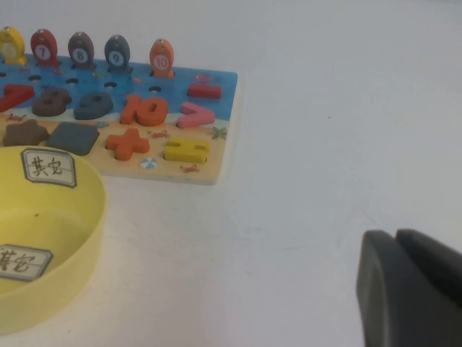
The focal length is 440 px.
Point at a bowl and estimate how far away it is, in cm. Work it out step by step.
Location: (53, 202)
Edges: (53, 149), (53, 314)
Size in the image = 314 - 149 = 165 px
Actual size ≈ 10.4 cm
Distance from the camera = focal length · actual size / size in the image = 440 · 10.4 / 165 = 27.7 cm
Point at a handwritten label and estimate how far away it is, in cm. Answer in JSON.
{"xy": [50, 166], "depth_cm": 28.9}
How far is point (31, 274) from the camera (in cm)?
26.4
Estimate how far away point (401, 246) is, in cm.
10.2
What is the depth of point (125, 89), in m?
0.432
